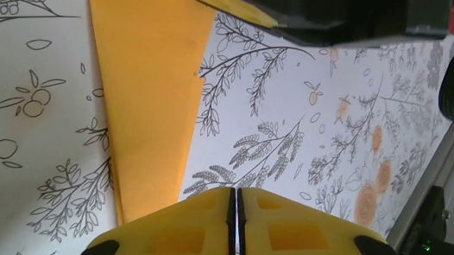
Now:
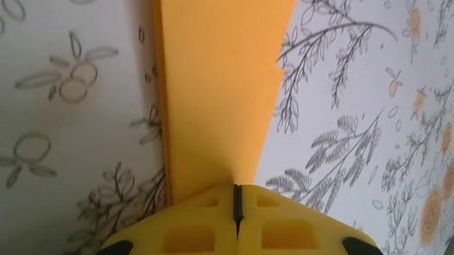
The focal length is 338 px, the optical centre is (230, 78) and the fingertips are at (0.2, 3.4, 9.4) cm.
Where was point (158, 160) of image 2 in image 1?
[99, 157]
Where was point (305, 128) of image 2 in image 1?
[227, 132]
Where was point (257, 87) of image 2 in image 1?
[177, 102]
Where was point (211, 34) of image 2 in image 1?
[137, 65]
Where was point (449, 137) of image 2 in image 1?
[379, 138]
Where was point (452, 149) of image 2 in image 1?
[384, 149]
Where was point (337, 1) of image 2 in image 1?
[250, 31]
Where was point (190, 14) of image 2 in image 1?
[119, 52]
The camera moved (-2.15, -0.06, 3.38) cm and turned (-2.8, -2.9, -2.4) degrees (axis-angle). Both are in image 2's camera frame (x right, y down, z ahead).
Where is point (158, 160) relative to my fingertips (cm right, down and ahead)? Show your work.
Same point in image 1: (99, 157)
Lens distortion: small
Without the rotation = (99, 157) rotated by (2.8, 2.9, 2.4) degrees = (117, 133)
Parallax in x = 117 - 158 = -41 px
Pixels from centre = 117 - 230 = -113 px
Depth = (focal length × move right - pixels from centre × move ahead) / parallax = (338 × (-2.15) - (-113) × 3.38) / (-41) = (-726.7 - (-381.94)) / (-41) = -344.76 / (-41) = 8.4 cm
Right of the camera = (x - centre x) × depth / focal length = (158 - 230) × 8.4 / 338 = -1.8 cm
Down from the camera = (y - centre y) × depth / focal length = (160 - 78) × 8.4 / 338 = 2.0 cm
From the fingertips = (right, down, depth) - fingertips = (-1.8, 2.0, 8.4) - (0.2, 3.4, 9.4) = (-2.0, -1.4, -1.0) cm
If I closed now, would that point be between the fingertips? maybe
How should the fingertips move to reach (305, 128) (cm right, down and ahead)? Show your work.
Same point in image 1: (227, 132)
Lens distortion: small
Without the rotation = (227, 132) rotated by (2.8, 2.9, 2.4) degrees = (242, 115)
Parallax in x = 242 - 305 = -63 px
Pixels from centre = 242 - 230 = 12 px
Depth = (focal length × move right - pixels from centre × move ahead) / parallax = (338 × (-2.15) - 12 × 3.38) / (-63) = (-726.7 - 40.56) / (-63) = -767.26 / (-63) = 12.2 cm
Right of the camera = (x - centre x) × depth / focal length = (305 - 230) × 12.2 / 338 = 2.7 cm
Down from the camera = (y - centre y) × depth / focal length = (128 - 78) × 12.2 / 338 = 1.8 cm
From the fingertips = (right, down, depth) - fingertips = (2.7, 1.8, 12.2) - (0.2, 3.4, 9.4) = (2.5, -1.6, 2.8) cm
If I closed now, would that point be between the fingertips? no
